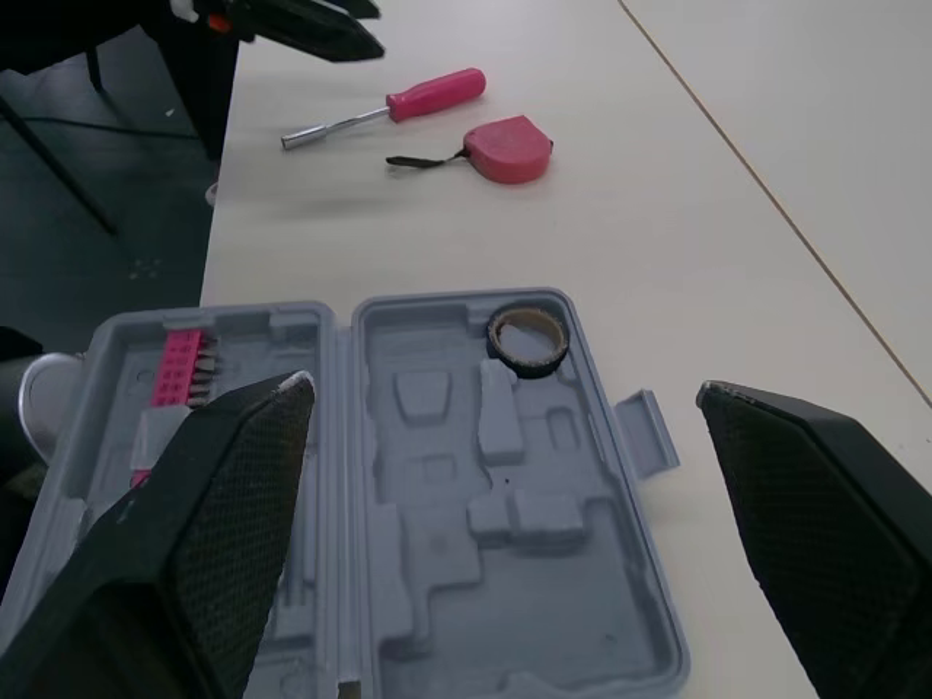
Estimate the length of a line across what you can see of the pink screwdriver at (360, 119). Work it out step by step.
True span ~ 17.0 cm
Endpoints: (282, 146), (484, 79)
Apparent span = sqrt((484 - 282)**2 + (146 - 79)**2) = 213 px
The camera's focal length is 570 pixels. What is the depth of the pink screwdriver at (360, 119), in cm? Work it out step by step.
Distance = focal length * true span / apparent span = 570 * 17.0 / 213 = 45.5 cm
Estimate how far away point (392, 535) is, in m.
0.235
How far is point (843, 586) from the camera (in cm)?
6.5
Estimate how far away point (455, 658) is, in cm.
21.9
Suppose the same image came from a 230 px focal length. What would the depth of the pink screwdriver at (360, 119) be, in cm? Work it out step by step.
Distance = focal length * true span / apparent span = 230 * 17.0 / 213 = 18.4 cm
